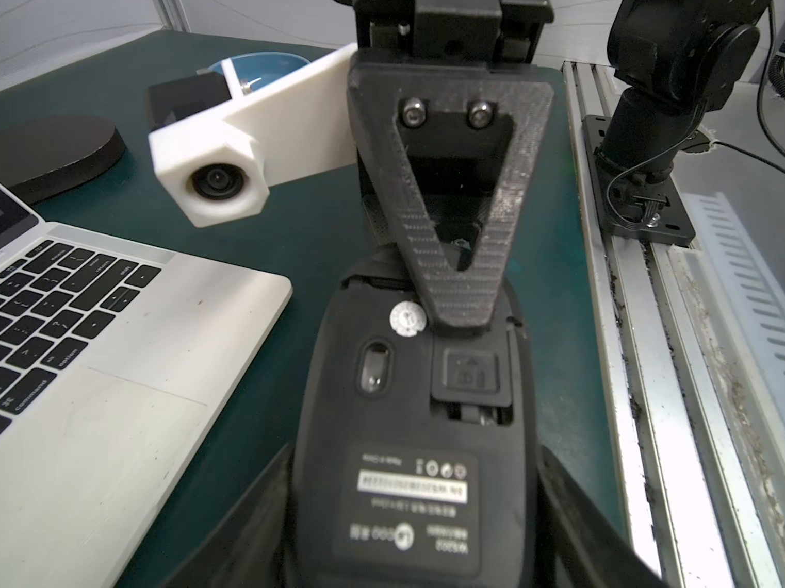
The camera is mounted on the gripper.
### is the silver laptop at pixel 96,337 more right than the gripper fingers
Nope

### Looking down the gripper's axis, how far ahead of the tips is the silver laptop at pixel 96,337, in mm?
98 mm

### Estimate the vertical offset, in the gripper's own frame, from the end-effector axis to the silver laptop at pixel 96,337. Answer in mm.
Down by 34 mm

